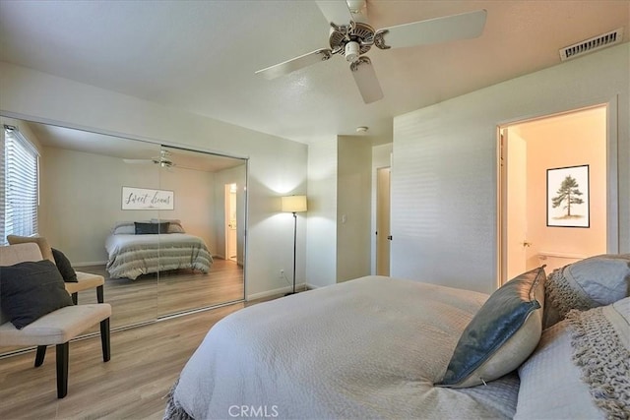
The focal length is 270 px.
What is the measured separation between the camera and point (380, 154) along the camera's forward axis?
15.6ft

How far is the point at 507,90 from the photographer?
8.14 ft

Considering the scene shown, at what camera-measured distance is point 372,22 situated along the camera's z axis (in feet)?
5.75

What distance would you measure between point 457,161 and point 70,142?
387 cm

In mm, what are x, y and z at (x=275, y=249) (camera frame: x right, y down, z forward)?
(-615, 608, 4223)

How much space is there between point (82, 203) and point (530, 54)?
4236 mm

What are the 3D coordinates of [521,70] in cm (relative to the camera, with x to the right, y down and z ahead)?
(172, -116, 228)

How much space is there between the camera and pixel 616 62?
1956 millimetres

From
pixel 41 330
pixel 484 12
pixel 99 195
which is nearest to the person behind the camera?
pixel 484 12

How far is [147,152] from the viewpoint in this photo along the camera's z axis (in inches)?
124

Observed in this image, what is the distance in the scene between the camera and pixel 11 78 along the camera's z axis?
231cm

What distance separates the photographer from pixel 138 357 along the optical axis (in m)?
2.32

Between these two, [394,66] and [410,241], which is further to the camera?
[410,241]

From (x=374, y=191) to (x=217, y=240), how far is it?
106 inches

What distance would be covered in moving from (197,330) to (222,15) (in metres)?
2.83

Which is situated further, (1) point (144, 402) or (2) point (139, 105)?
(2) point (139, 105)

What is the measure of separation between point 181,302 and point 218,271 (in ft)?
1.94

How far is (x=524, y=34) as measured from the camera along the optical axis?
183 centimetres

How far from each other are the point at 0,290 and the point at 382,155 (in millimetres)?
4600

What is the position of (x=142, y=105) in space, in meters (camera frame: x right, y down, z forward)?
(-1.89, -1.14, 2.99)

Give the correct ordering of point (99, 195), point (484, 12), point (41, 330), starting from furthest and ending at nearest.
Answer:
point (99, 195) → point (41, 330) → point (484, 12)

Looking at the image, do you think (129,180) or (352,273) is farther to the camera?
(352,273)

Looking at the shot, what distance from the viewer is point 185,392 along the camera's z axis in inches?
49.3
